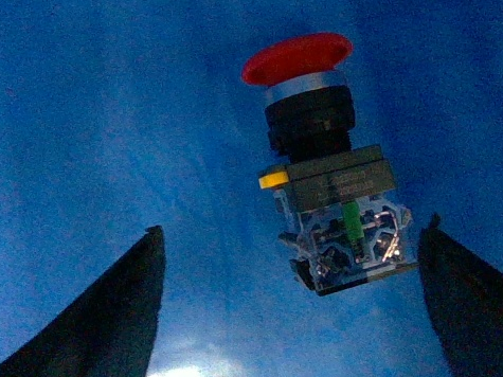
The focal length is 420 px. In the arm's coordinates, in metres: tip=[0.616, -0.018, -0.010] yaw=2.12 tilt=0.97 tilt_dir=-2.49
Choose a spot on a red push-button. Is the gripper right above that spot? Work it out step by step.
Red push-button: pixel (309, 59)
Where the gripper would land: (296, 277)
Gap right in the picture ≈ 0.008 m
Gap up in the picture ≈ 0.068 m
Picture right, in the arm's axes = (cos(yaw), sin(yaw)) = (cos(2.12), sin(2.12)) = (-0.522, 0.853)
Picture up, in the arm's axes = (-sin(yaw), cos(yaw)) = (-0.853, -0.522)
Move = gap right × picture right + gap up × picture up = 0.008 × (-0.522, 0.853) + 0.068 × (-0.853, -0.522) = (-0.062, -0.029) m
New position = tip + move = (0.616, -0.018) + (-0.062, -0.029) = (0.554, -0.047) m
Length of the move = √((-0.062)² + (-0.029)²) = 0.068 m
Lined up (within 0.02 m)? 0.068 ≥ 0.02, so no
